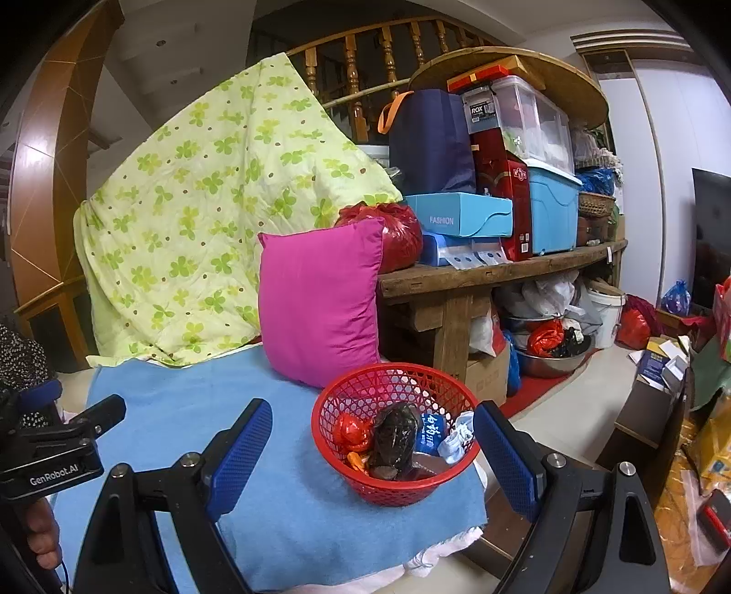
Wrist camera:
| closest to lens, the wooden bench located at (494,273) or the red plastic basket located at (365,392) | red plastic basket |
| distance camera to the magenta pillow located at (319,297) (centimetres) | 55.5 |
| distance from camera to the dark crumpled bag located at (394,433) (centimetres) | 34.2 |
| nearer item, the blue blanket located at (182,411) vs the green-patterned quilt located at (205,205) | blue blanket |
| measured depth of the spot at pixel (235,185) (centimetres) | 103.8 |
